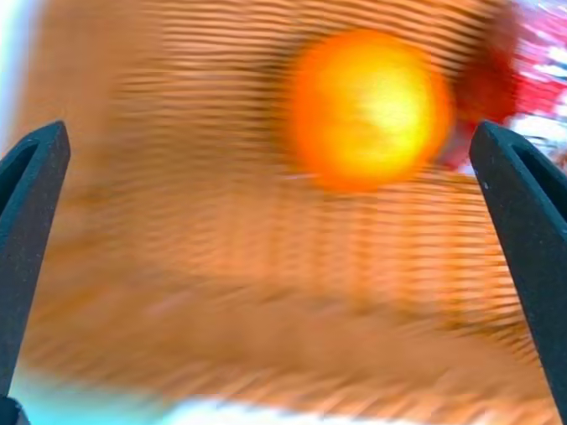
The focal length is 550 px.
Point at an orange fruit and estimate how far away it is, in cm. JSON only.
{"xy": [371, 111], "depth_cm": 23.4}
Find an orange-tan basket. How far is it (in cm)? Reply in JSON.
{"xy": [244, 287], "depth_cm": 27.6}
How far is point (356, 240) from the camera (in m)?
0.289
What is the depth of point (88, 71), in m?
0.248
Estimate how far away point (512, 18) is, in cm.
24.9
